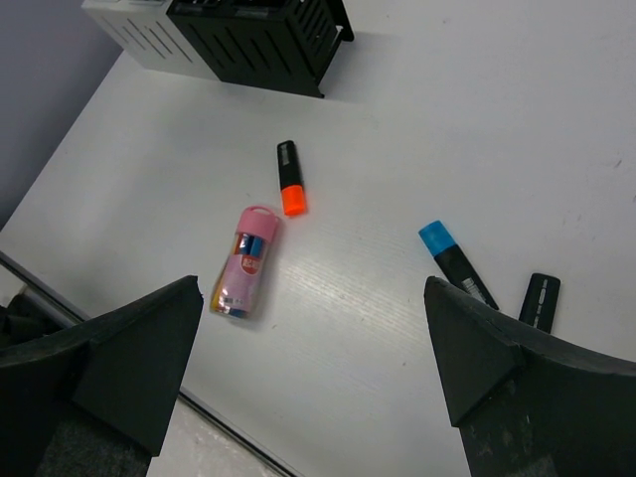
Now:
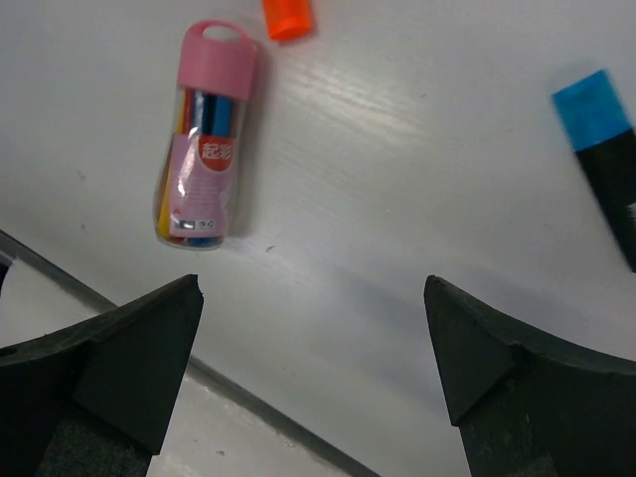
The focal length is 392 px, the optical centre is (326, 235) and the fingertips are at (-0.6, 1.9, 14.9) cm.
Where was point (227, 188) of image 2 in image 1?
[253, 285]
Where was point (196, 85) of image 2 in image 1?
[245, 231]
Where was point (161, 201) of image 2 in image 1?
[216, 290]
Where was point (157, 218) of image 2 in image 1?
[212, 299]
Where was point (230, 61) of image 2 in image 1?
[264, 221]
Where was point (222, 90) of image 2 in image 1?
[258, 234]
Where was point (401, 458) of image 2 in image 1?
out of view
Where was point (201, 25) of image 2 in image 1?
[252, 207]
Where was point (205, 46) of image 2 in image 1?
[253, 214]
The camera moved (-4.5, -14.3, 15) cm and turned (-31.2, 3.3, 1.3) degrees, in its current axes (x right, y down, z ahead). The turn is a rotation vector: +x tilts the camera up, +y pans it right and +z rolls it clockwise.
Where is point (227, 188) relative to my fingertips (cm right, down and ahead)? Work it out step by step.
Same point in image 1: (253, 285)
Lens distortion: small
Corrected for the turn = (253, 285) rotated by (31.2, -3.3, -1.3) degrees = (220, 62)
Disparity in y = 62 - 188 = -126 px
Pixels from centre = 62 - 235 = -173 px
Depth = (focal length · move down - pixels from centre · move ahead) / disparity = (392 · (-14.3) - (-173) · 15) / (-126) = (-5605.6 - (-2595)) / (-126) = -3010.6 / (-126) = 23.9 cm
Right of the camera = (x - centre x) · depth / focal length = (227 - 326) · 23.9 / 392 = -6.0 cm
Down from the camera = (y - centre y) · depth / focal length = (188 - 235) · 23.9 / 392 = -2.9 cm
Offset = (right, down, depth) - fingertips = (-6.0, -2.9, 23.9) - (-0.6, 1.9, 14.9) = (-5.4, -4.8, 9.0) cm
Would closing now pinch that exact spot? no
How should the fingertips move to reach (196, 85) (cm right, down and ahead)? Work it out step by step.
Same point in image 1: (245, 231)
Lens distortion: small
Corrected for the turn = (245, 231) rotated by (31.2, -3.3, -1.3) degrees = (201, -7)
Disparity in y = -7 - 85 = -92 px
Pixels from centre = -7 - 235 = -242 px
Depth = (focal length · move down - pixels from centre · move ahead) / disparity = (392 · (-14.3) - (-242) · 15) / (-92) = (-5605.6 - (-3630)) / (-92) = -1975.6 / (-92) = 21.5 cm
Right of the camera = (x - centre x) · depth / focal length = (196 - 326) · 21.5 / 392 = -7.1 cm
Down from the camera = (y - centre y) · depth / focal length = (85 - 235) · 21.5 / 392 = -8.2 cm
Offset = (right, down, depth) - fingertips = (-7.1, -8.2, 21.5) - (-0.6, 1.9, 14.9) = (-6.5, -10.1, 6.6) cm
Would closing now pinch that exact spot? no
